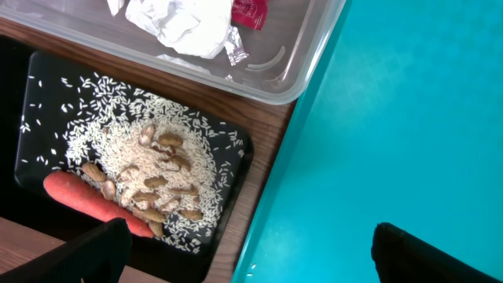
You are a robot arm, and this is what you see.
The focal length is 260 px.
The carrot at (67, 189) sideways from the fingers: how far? Left 8.0 in.
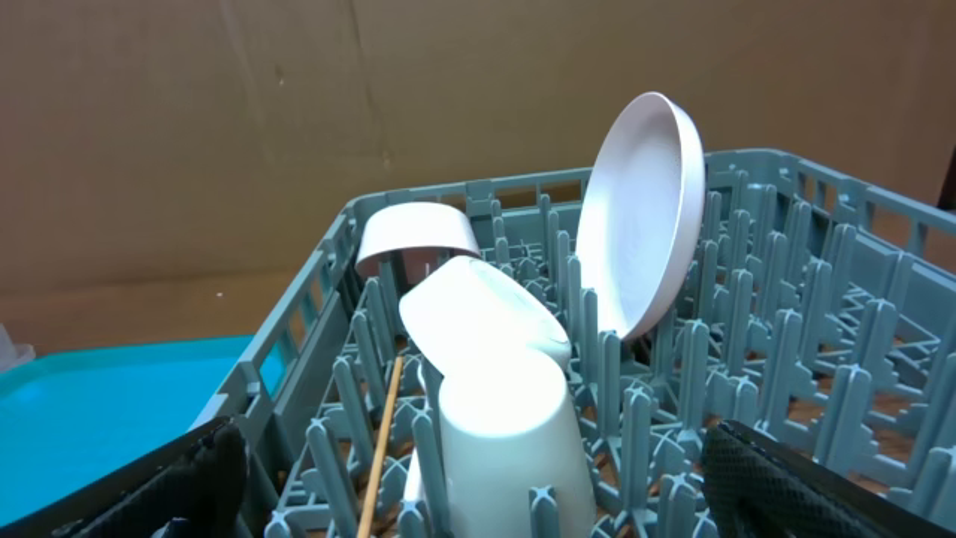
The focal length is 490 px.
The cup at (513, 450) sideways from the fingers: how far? Right 0.6 in.
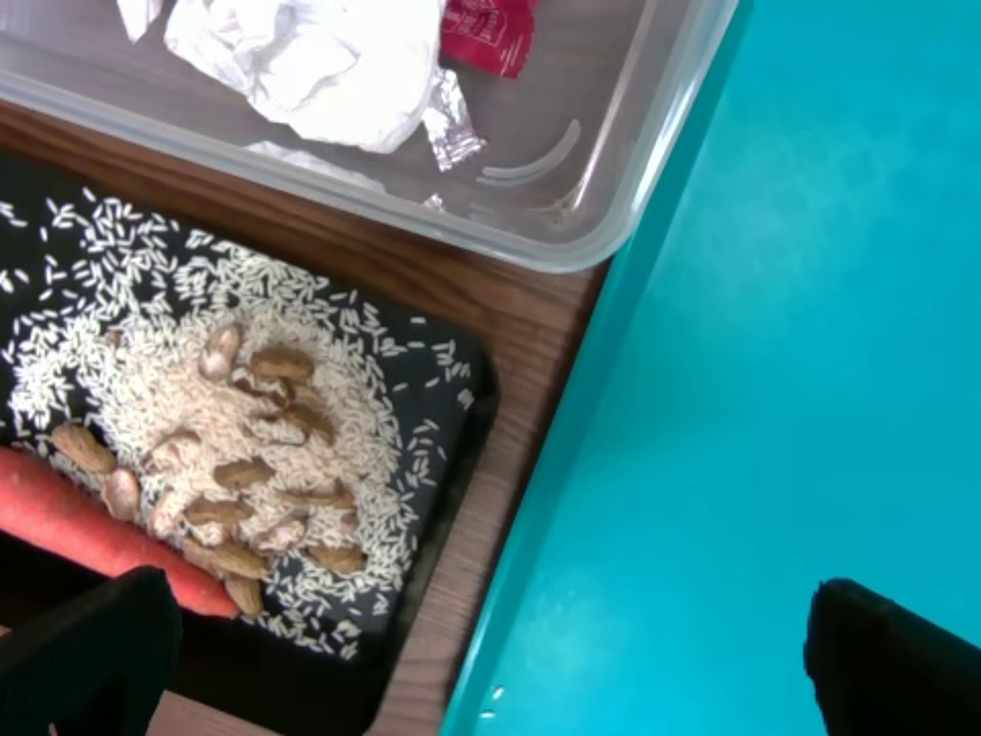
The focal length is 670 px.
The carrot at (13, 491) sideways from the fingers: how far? Left 8.0 in.
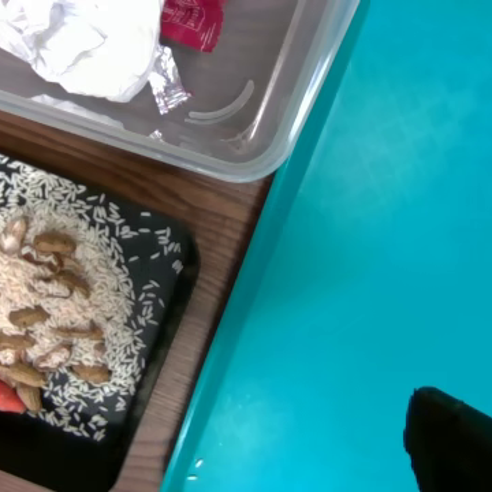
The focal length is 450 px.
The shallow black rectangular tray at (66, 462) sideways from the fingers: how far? Left 3.4 in.
